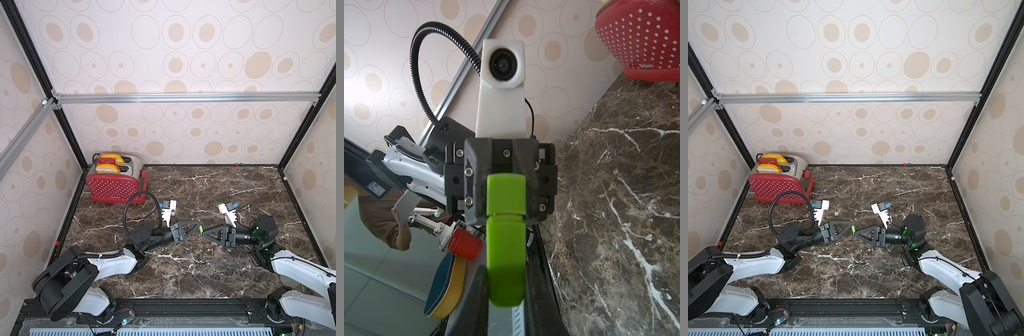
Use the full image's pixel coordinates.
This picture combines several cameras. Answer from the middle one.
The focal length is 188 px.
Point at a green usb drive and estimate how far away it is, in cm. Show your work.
Pixel: (506, 221)
Edge pixels: (506, 173), (506, 306)
Apparent span = 306 - 173 = 133 px
True span ≈ 5.8 cm
Distance from the camera = focal length × true span / apparent span = 188 × 5.8 / 133 = 8.2 cm
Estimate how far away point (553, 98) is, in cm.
68.9
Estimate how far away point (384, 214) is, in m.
1.159
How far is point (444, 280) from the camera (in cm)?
76.4
